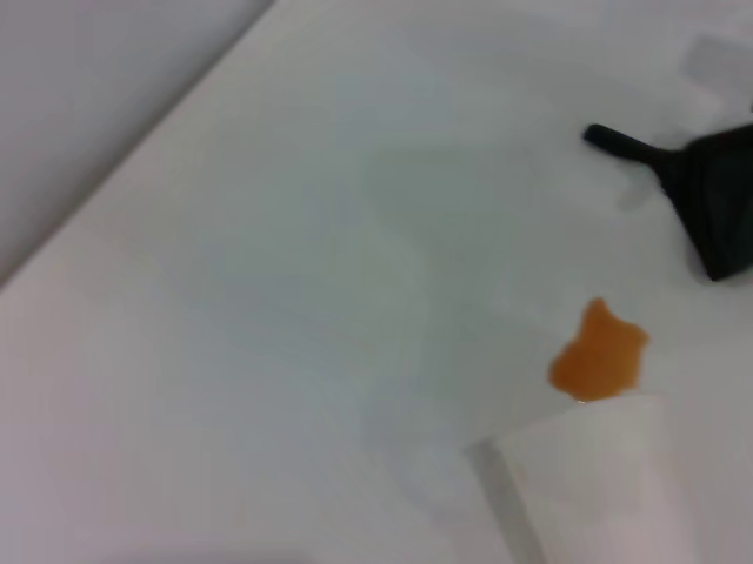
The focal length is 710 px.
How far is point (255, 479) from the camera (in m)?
0.341
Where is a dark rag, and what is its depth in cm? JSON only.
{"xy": [720, 210], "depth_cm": 40.5}
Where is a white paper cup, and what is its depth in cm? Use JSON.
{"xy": [588, 487], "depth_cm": 34.0}
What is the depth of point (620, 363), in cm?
37.3
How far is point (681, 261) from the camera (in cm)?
40.6
